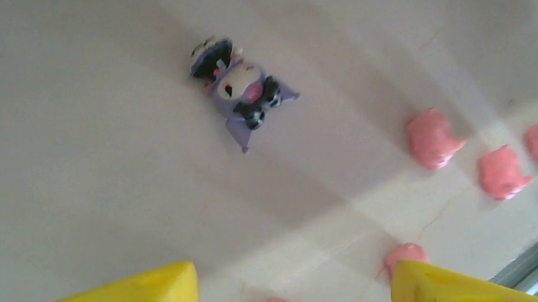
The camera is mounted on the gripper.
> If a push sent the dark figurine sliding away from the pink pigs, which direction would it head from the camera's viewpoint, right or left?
left
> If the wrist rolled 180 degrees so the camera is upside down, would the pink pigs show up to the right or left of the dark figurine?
left
